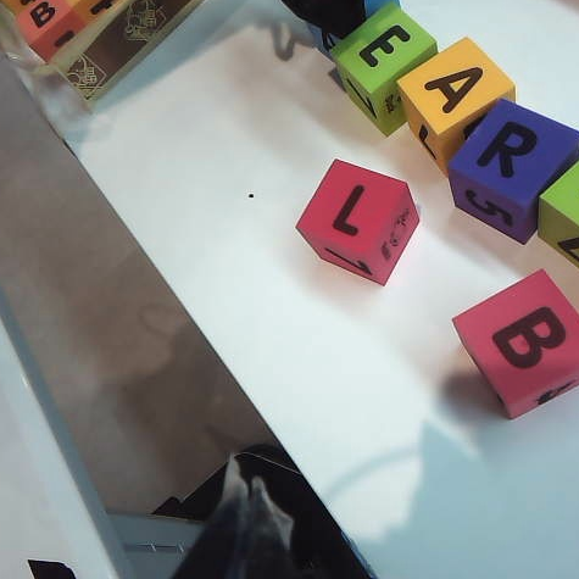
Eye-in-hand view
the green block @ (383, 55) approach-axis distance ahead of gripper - 0.32 m
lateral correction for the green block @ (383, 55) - right
